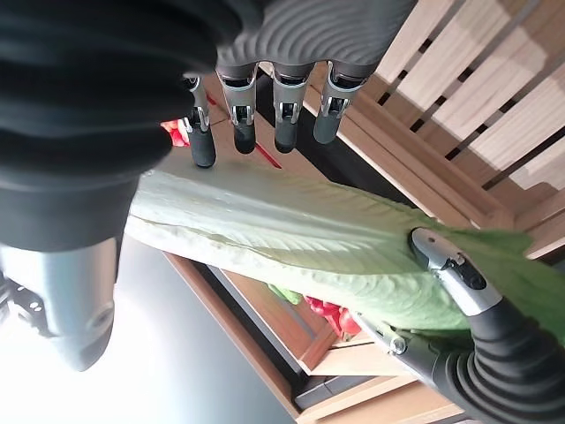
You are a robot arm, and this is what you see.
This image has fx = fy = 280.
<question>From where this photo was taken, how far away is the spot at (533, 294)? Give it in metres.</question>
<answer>Looks like 0.196 metres.</answer>
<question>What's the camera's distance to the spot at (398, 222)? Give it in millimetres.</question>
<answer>Approximately 189 millimetres.</answer>
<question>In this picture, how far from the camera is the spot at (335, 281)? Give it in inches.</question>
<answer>It's 7.0 inches away.</answer>
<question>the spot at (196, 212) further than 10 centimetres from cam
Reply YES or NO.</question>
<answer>YES.</answer>
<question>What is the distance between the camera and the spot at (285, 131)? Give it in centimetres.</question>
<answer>Roughly 16.1 centimetres.</answer>
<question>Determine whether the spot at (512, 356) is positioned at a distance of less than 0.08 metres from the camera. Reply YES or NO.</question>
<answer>NO.</answer>
